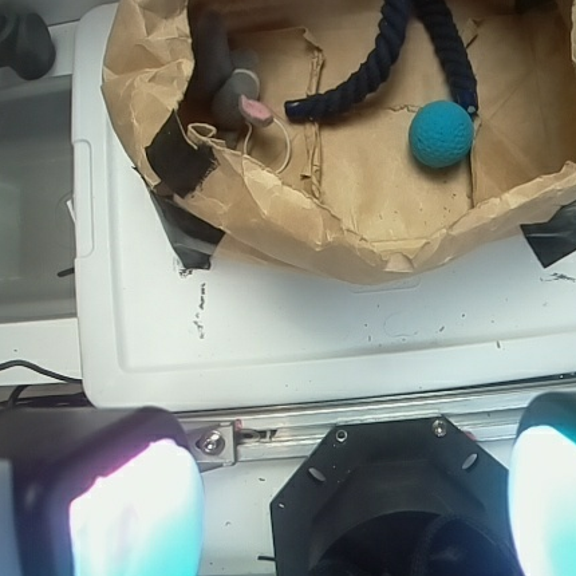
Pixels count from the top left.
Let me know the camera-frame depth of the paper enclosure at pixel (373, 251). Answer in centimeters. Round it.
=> ~16 cm
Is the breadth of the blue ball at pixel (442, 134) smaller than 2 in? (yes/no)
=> Yes
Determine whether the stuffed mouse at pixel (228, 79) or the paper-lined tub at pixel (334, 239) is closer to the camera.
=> The paper-lined tub
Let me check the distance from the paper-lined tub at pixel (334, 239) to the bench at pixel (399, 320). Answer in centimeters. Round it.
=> ~14 cm
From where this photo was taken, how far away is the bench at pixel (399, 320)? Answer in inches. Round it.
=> ~11 in
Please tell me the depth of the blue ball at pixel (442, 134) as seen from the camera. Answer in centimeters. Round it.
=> ~26 cm
